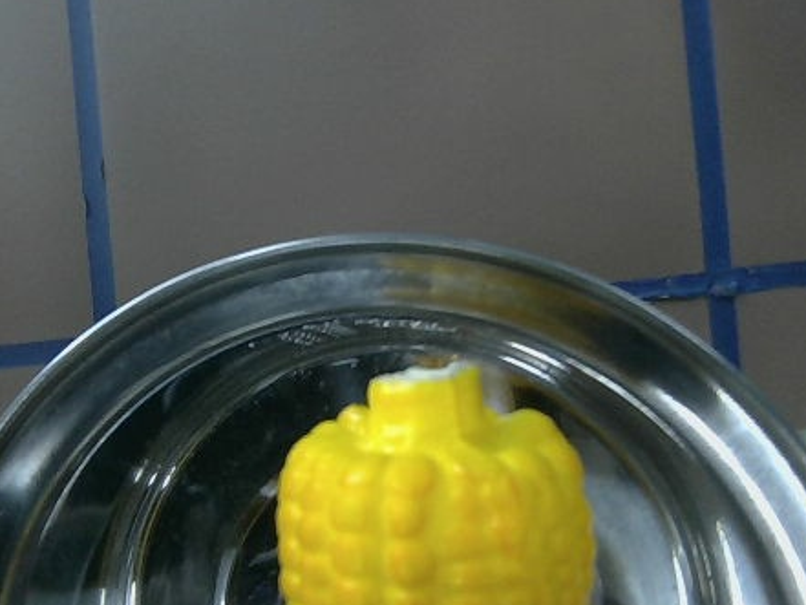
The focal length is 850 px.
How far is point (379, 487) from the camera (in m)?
0.111
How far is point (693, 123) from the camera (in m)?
0.323
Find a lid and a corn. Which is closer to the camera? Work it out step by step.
Lid: pixel (103, 600), depth ≈ 26.3 cm
Corn: pixel (435, 520), depth ≈ 10.8 cm
Comparison: 10.8 < 26.3
Closer: corn
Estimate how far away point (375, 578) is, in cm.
10.9
